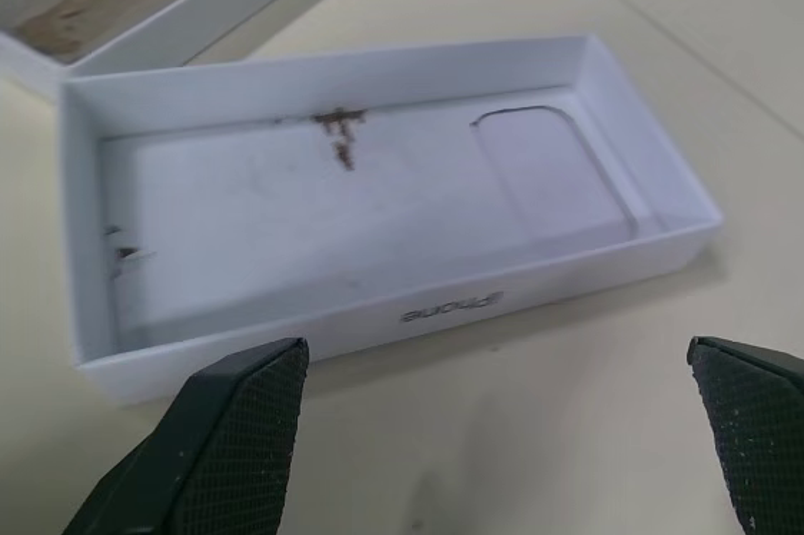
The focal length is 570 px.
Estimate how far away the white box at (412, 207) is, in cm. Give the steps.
Real size ≈ 20.9 cm
Edge pixels: (67, 243), (695, 179)
Size in pixels = √((695 - 67)² + (243 - 179)²) = 631 px
Distance = focal length · real size / size in pixels = 570 · 20.9 / 631 = 18.9 cm
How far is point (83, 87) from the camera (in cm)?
16.8
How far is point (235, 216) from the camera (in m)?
0.185
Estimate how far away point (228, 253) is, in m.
0.177
